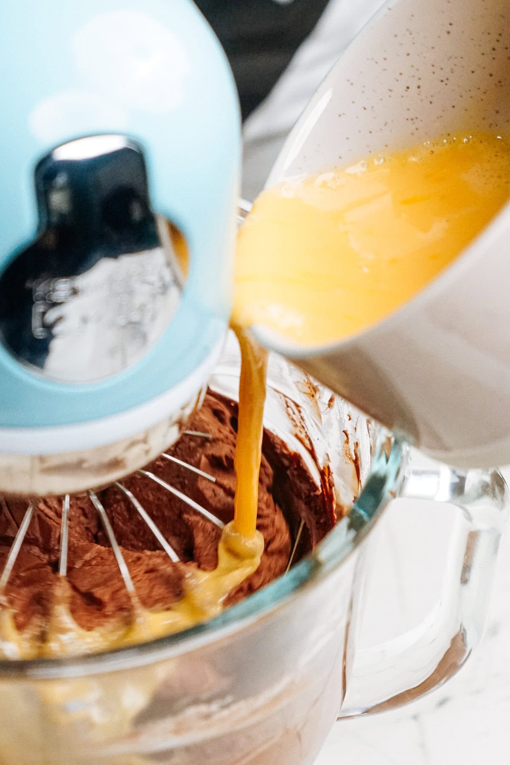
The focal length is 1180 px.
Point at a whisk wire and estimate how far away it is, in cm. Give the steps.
Location: (114, 545)
Endpoints: (92, 491), (134, 596)
Span in pixels = sqrt((134 - 92)^2 + (596 - 491)^2) = 113 px
True span ≈ 5.0 cm
Distance from the camera = focal length * true span / span in pixels = 1180 * 5.0 / 113 = 52.2 cm
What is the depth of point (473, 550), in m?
0.46
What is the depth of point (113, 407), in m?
0.36
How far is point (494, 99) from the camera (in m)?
0.46
